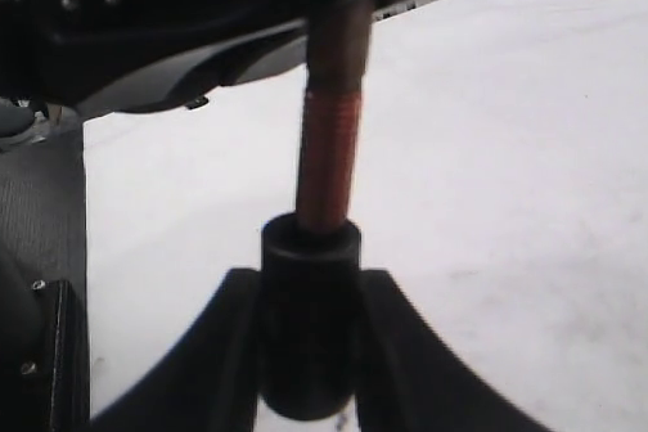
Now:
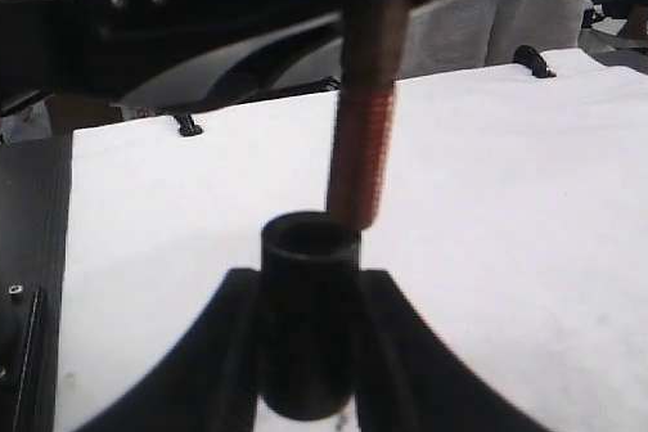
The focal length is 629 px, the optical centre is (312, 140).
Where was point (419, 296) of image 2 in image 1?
[440, 226]
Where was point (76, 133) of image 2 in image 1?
[86, 124]
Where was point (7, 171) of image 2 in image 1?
[24, 173]
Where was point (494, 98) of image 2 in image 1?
[502, 13]
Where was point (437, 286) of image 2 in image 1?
[458, 213]
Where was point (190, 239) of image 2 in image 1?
[206, 209]
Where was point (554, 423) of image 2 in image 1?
[592, 331]
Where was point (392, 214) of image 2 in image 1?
[406, 149]
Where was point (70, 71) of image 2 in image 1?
moved
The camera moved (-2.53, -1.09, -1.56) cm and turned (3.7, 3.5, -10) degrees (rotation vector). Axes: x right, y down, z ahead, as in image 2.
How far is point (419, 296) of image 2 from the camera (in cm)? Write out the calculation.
Same point in image 1: (440, 226)
Lens distortion: small
Corrected for the turn = (440, 226) rotated by (-3.7, -3.5, 10) degrees = (382, 284)
Parallax in x = 382 - 419 = -37 px
Pixels from centre = 382 - 312 = 70 px
Depth = (focal length · move right - pixels from centre · move ahead) / parallax = (629 · (-2.53) - 70 · (-1.56)) / (-37) = (-1591.37 - (-109.2)) / (-37) = -1482.17 / (-37) = 40.1 cm
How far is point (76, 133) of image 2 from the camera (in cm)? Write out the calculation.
Same point in image 1: (86, 124)
Lens distortion: small
Corrected for the turn = (86, 124) rotated by (-3.7, -3.5, 10) degrees = (45, 121)
Parallax in x = 45 - 76 = -31 px
Pixels from centre = 45 - 312 = -267 px
Depth = (focal length · move right - pixels from centre · move ahead) / parallax = (629 · (-2.53) - (-267) · (-1.56)) / (-31) = (-1591.37 - 416.52) / (-31) = -2007.89 / (-31) = 64.8 cm
